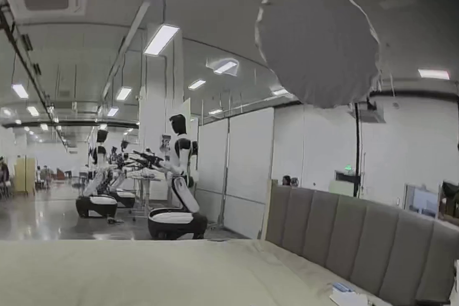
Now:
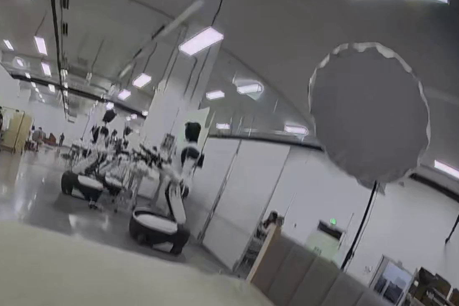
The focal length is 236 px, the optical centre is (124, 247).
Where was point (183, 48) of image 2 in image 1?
[148, 50]
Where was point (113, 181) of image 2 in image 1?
[126, 194]
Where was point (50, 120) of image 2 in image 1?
[53, 156]
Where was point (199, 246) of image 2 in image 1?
[222, 229]
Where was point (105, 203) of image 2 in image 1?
[123, 215]
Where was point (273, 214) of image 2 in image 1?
[285, 178]
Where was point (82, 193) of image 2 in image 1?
[98, 212]
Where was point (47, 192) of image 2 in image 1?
[68, 222]
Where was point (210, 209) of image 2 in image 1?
[221, 191]
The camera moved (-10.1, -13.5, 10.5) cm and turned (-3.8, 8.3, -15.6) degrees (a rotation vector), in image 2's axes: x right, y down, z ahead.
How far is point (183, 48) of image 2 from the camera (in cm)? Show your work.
Match in image 1: (148, 50)
Lens distortion: too large to triangulate
Depth ≈ 353.2 cm
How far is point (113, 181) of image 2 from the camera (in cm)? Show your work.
Match in image 1: (126, 194)
Lens distortion: small
Without the rotation = (126, 194) rotated by (3.8, -8.3, 15.6) degrees = (109, 175)
Parallax in y = 175 - 181 = -6 px, too small to triangulate
Depth ≈ 517.7 cm
